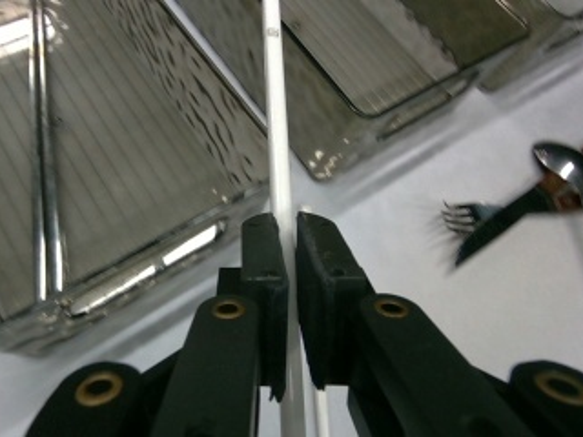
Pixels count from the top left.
Q: Would you say the spot at <492, 279> or the metal rod at pixel <42, 153> is farther from the camera?
A: The spot at <492, 279>.
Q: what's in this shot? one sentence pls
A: A black gripper has a thin white rod between its jaws, over a white surface with clear ribbed trays and some cutlery.
Q: What's the range from the camera to the spot at <549, 82>? Round it.
A: 37 cm.
Q: Does the stick at pixel <281, 153> appear closer to the camera than the spot at <339, 215> in this picture?
A: Yes.
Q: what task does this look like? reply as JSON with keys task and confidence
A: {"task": "grasping or handling a thin white rod", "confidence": "medium"}
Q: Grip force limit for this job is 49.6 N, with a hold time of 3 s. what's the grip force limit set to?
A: 49.6 N
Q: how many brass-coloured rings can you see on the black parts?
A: Four rings
